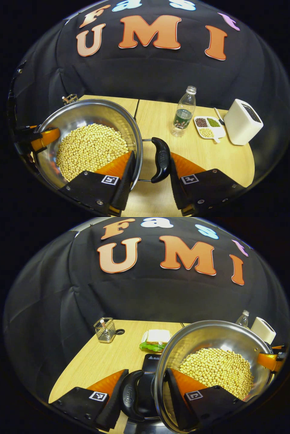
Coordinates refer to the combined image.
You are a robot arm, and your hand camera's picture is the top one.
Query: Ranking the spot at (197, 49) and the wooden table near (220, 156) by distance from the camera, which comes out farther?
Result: spot at (197, 49)
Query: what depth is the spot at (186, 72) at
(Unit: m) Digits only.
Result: 0.52
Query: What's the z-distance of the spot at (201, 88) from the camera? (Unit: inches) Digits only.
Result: 22
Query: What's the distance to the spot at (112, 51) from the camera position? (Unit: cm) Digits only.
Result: 48
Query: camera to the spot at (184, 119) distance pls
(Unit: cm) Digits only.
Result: 30
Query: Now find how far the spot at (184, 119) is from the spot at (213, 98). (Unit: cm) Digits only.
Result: 49
